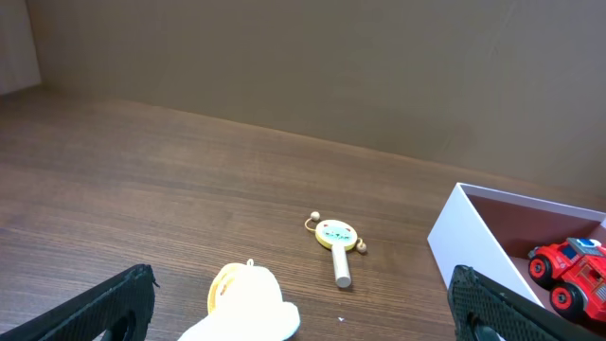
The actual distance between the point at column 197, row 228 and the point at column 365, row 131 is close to 38.8 cm.
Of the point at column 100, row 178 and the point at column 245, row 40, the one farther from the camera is the point at column 245, row 40.
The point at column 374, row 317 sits 28.6 cm from the camera.
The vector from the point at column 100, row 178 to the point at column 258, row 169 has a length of 20.9 cm.
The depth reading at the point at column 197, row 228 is 34.2 cm.
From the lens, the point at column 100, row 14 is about 53.8 cm away.
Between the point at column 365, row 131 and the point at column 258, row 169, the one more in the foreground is the point at column 258, row 169.
